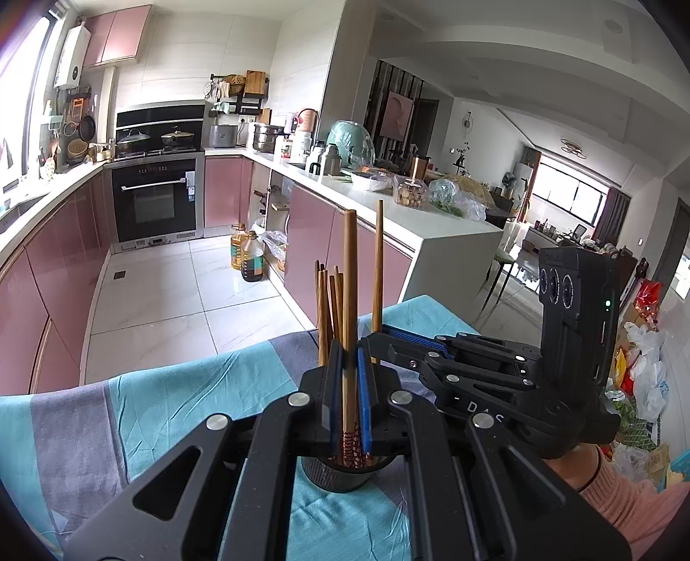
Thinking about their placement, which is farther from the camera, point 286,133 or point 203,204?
point 203,204

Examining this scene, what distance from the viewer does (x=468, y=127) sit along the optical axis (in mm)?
3868

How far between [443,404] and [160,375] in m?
0.338

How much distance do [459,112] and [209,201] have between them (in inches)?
161.34

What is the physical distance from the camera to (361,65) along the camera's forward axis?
1425 millimetres

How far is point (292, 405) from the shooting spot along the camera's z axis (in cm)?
7.6

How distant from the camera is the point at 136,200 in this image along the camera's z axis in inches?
62.52

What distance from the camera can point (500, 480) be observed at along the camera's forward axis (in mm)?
42

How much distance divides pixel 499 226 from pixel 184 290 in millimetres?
2463

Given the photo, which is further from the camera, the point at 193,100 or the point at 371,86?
the point at 371,86

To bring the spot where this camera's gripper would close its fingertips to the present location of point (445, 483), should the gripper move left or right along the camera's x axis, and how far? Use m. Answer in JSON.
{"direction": "right", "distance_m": 0.023}

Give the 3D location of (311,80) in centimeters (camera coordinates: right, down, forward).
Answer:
(-25.5, -143.1, 150.6)

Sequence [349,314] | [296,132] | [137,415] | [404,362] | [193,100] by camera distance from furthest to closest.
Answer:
[193,100] → [296,132] → [137,415] → [404,362] → [349,314]

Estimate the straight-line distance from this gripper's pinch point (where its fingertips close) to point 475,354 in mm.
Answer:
110

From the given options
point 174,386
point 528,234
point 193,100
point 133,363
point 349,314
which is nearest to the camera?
point 349,314

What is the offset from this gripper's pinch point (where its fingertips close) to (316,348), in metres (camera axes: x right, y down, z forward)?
(-0.046, 0.069, 0.258)

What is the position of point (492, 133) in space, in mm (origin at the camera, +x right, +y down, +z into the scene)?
(2983, -2984, 4244)

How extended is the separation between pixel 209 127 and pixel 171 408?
261.4 centimetres

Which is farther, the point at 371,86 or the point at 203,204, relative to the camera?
the point at 371,86

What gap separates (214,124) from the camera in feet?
6.682

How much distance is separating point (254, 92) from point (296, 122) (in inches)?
43.16

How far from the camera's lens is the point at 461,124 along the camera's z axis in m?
3.767

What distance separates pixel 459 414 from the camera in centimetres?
11.2

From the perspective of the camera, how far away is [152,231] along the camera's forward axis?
181.7 cm

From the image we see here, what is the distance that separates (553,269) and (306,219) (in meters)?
1.165

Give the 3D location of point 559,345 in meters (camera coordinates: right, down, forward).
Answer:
(0.113, 0.035, 0.105)

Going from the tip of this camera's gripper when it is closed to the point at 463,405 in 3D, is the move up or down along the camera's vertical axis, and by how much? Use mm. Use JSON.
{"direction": "down", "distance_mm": 30}
